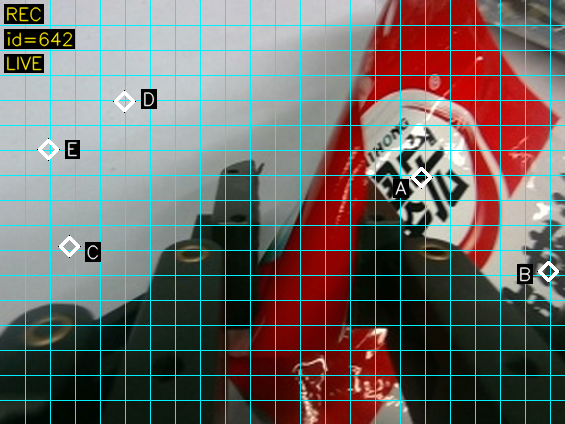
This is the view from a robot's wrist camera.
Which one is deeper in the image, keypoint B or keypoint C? keypoint B
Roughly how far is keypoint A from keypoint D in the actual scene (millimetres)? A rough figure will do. 98
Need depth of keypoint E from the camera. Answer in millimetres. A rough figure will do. 107
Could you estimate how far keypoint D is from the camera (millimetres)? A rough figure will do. 119
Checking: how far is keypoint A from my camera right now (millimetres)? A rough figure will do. 127
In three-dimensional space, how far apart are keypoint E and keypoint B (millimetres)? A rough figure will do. 153
